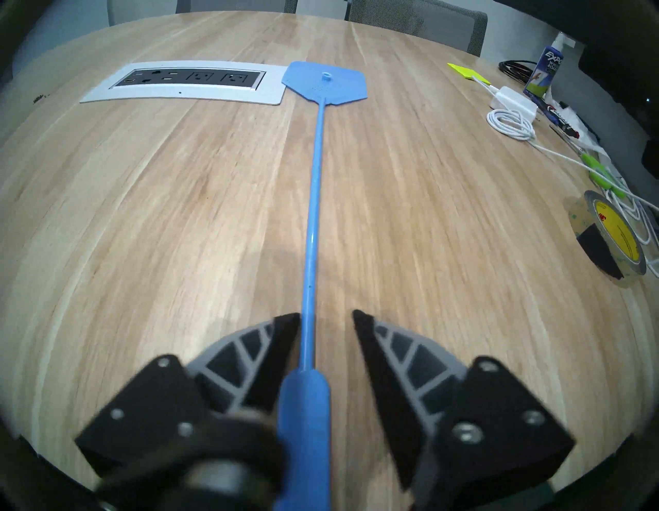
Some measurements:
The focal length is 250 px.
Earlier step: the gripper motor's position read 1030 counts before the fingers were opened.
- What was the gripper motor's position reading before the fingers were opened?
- 1030 counts.
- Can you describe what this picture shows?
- A two-fingered gripper is over a wooden table with a long-handled swatter between its fingers, an outlet panel set into the tabletop, and cables, tape and other items along the right side.
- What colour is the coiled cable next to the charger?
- White.
- At what distance from the camera does the blue swatter seen at (312, 213) appear? [m]
- 0.165 meters
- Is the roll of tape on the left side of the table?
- No, it's on the right side.
- I want to know how far the spot at (486, 316) is from the camera. [m]
- 0.140 meters
- Taking the spot at (257, 433) as the reference, how far behind it is the spot at (543, 374) in depth? [m]
- 0.070 meters
